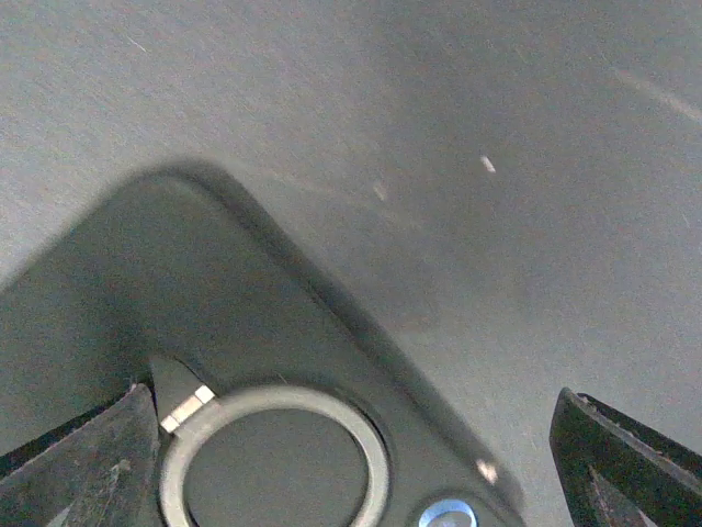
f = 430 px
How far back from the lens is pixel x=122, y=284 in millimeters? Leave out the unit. 102
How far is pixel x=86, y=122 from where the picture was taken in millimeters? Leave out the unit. 94
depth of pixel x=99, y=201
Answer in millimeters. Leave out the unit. 98
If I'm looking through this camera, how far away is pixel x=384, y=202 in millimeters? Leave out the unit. 107
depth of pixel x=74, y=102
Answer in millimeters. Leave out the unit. 93
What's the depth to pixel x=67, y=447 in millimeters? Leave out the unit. 69
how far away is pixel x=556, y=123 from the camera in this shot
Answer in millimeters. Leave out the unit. 108
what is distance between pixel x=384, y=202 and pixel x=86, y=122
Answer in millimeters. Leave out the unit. 70
